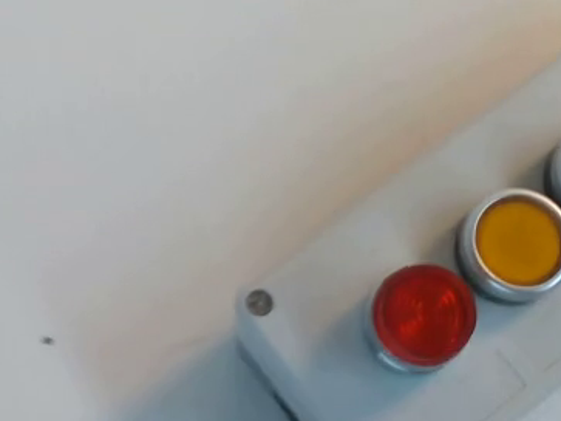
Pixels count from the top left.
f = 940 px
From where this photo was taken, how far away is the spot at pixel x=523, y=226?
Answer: Roughly 25.1 cm from the viewpoint.
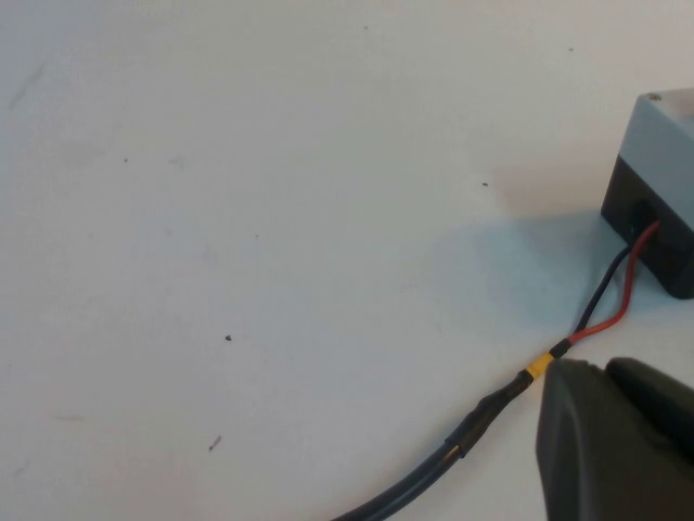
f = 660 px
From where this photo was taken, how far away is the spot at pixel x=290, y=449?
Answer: Roughly 26.4 cm from the viewpoint.
